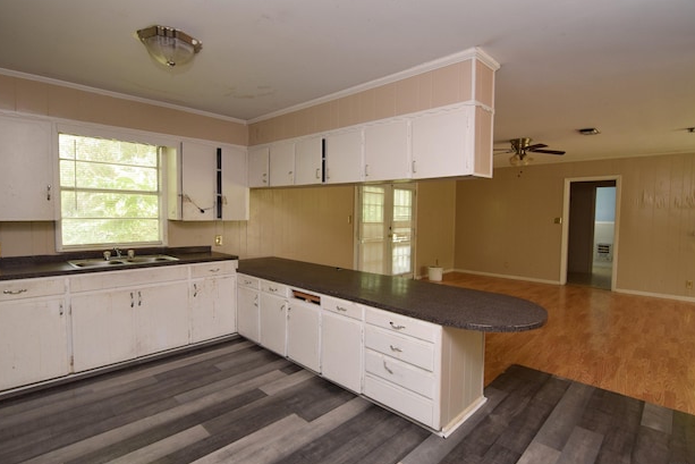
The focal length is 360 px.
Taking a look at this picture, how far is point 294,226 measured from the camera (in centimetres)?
480

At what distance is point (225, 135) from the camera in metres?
4.08

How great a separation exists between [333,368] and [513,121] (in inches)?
131

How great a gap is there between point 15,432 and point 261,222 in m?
2.78

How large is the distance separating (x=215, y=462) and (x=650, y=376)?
141 inches

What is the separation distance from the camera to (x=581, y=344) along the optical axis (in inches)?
154

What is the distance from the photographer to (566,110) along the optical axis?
366 cm

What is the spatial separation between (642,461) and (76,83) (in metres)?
4.86

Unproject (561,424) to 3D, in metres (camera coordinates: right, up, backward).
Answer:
(1.43, -1.29, -2.42)

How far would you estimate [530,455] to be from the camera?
2.10 metres

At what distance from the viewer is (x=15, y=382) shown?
2.65 metres

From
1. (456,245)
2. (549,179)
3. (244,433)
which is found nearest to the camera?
(244,433)

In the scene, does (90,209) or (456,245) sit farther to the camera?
(456,245)

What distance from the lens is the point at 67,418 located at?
242 cm

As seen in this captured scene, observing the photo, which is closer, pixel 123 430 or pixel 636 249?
pixel 123 430

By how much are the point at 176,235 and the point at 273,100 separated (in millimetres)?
1768

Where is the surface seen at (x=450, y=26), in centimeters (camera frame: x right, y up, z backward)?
(59, 117, -205)

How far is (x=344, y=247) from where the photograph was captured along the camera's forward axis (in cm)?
559

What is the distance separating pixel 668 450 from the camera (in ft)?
7.12

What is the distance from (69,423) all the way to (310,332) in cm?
168

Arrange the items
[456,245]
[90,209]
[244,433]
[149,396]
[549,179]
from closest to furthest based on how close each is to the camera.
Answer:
[244,433], [149,396], [90,209], [549,179], [456,245]

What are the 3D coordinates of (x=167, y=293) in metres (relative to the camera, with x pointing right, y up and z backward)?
(-1.67, -0.57, -3.36)

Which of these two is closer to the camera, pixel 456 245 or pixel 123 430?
pixel 123 430
